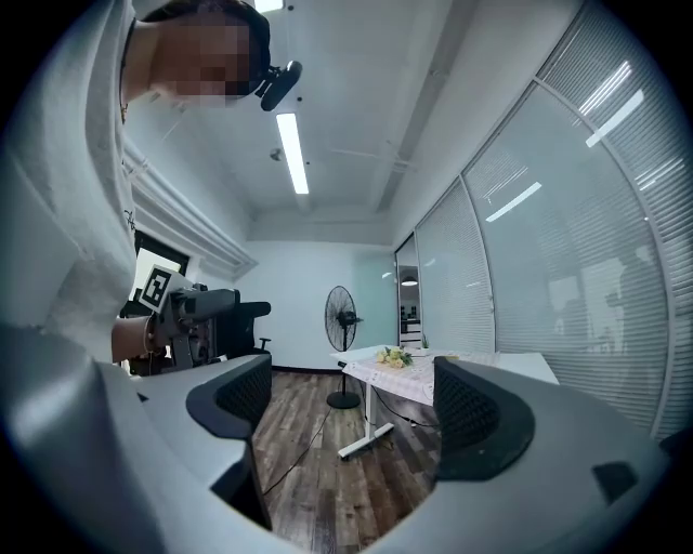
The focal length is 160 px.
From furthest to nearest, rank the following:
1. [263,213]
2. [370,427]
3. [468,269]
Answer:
[263,213]
[468,269]
[370,427]

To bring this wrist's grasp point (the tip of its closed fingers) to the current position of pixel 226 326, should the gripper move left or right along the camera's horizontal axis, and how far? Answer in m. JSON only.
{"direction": "left", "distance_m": 0.195}

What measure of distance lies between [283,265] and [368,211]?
2143 mm

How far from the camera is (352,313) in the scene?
196.0 cm

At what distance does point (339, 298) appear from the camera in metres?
1.99

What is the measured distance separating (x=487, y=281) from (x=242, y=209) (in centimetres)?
392.8

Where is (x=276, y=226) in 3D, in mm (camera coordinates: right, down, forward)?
(-1506, -1070, 3196)

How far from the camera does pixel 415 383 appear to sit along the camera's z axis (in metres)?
0.58

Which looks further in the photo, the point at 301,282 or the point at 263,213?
the point at 263,213

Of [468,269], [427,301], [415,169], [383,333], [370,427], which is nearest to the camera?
[370,427]

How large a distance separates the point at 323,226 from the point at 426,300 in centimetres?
239.6

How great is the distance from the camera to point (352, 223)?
3342mm

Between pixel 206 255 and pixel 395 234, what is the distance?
338.3cm

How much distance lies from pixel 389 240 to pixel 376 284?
3.231 feet

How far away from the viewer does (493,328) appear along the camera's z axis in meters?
0.95

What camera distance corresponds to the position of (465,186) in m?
1.24

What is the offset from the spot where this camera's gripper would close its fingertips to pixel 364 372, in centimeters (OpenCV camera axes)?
(9.0, 44.2, 67.0)

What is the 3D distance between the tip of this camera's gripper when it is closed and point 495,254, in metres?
1.44

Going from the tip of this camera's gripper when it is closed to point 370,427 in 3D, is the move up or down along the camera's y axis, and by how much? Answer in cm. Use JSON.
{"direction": "down", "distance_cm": 111.3}

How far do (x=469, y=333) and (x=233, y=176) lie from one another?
3.93m

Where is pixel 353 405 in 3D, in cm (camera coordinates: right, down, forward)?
(5.9, 145.0, 157.9)

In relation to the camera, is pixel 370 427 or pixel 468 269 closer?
pixel 370 427

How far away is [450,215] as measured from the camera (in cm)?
152.2

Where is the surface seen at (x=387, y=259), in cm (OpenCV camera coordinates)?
(76.4, -36.2, 316.4)

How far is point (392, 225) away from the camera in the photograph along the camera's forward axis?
327.4cm

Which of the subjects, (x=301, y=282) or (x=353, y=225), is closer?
(x=301, y=282)

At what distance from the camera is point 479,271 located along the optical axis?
115.4cm
